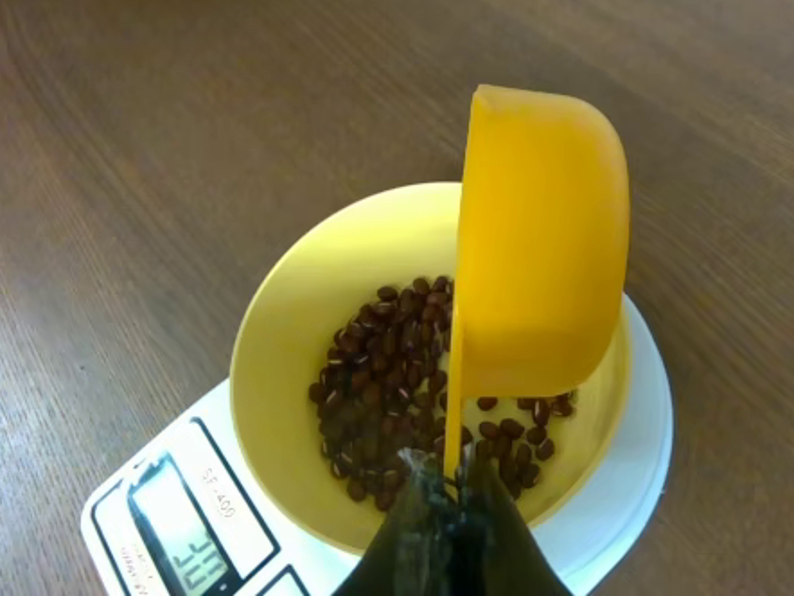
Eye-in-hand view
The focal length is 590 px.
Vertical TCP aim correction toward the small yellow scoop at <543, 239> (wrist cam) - up
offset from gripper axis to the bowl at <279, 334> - 62 millimetres left and 29 millimetres down
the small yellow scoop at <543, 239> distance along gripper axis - 33 millimetres
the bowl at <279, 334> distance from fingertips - 118 millimetres
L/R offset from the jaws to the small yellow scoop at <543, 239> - 15 millimetres right
